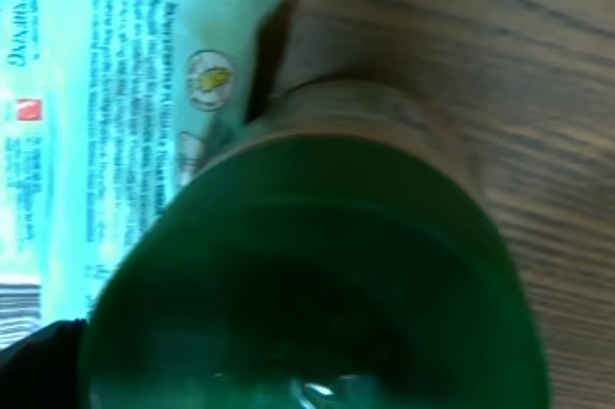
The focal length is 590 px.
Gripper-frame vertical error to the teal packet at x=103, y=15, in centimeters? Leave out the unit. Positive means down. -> -4.4
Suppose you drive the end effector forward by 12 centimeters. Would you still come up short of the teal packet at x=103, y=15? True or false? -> false
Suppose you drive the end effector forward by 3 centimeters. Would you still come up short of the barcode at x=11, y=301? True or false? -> true
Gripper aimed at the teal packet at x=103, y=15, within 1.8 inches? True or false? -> false
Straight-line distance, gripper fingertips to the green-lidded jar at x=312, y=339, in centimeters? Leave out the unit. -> 2.2
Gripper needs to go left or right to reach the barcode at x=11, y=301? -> left
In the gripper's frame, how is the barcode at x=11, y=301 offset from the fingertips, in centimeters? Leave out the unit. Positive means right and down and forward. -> -9.3, 2.7, 4.4
